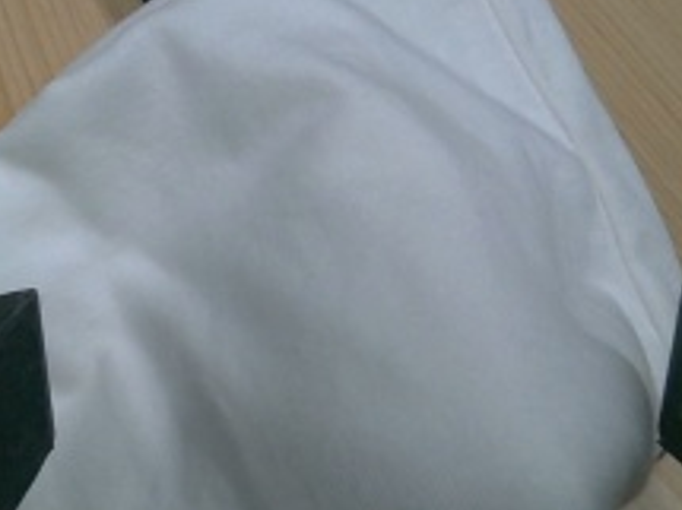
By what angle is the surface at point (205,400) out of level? 62 deg.
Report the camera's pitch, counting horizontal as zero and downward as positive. 60 deg.
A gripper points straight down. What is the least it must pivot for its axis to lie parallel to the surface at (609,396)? 66 deg.
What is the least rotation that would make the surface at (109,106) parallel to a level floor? 34 deg.
